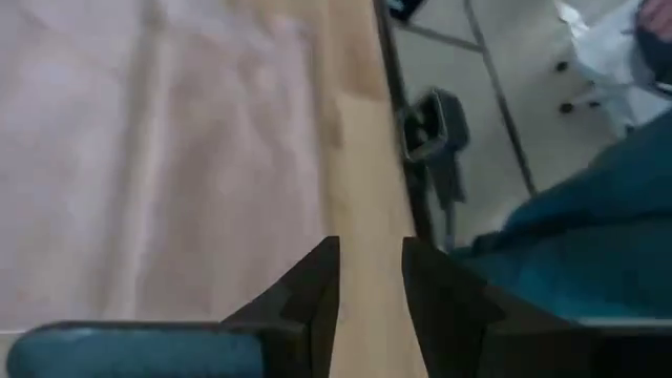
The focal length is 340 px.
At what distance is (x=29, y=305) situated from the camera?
14.7cm

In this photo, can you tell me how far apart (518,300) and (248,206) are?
168 mm

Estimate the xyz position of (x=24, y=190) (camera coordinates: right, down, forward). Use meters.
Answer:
(-0.151, -0.001, 0.161)

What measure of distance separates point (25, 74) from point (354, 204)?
20.2 cm

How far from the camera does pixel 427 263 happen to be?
8.5 centimetres

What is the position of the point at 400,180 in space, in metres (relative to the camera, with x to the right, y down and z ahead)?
(0.049, -0.010, 0.268)

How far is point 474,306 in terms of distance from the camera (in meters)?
0.063

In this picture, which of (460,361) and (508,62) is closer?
(460,361)

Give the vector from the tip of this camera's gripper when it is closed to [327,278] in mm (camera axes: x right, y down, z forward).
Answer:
(-13, 0, -35)

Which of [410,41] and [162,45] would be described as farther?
[410,41]

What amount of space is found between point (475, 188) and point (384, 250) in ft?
4.265

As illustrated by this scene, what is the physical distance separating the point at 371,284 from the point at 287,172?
0.303ft

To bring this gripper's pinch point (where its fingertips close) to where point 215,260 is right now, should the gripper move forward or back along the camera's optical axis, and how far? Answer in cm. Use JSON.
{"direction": "forward", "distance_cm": 7.9}

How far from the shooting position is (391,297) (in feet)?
0.744

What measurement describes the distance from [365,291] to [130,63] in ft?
0.674

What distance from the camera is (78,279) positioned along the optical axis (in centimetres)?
15.8

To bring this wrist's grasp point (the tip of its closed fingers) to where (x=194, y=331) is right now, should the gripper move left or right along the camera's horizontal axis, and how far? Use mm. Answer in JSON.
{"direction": "left", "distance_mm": 25}

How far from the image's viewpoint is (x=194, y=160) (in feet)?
0.667

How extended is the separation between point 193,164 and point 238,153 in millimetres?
28

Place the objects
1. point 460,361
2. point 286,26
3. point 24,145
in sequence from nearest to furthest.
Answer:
point 460,361, point 24,145, point 286,26

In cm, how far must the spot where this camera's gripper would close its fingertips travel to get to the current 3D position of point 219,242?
11.4

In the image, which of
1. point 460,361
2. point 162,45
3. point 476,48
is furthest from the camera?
point 476,48

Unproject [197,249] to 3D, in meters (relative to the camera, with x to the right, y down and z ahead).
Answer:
(-0.077, 0.031, 0.187)

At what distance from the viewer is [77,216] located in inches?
6.56

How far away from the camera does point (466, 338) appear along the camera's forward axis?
64 mm

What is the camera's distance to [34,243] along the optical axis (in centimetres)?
15.5

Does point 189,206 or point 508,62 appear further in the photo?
point 508,62
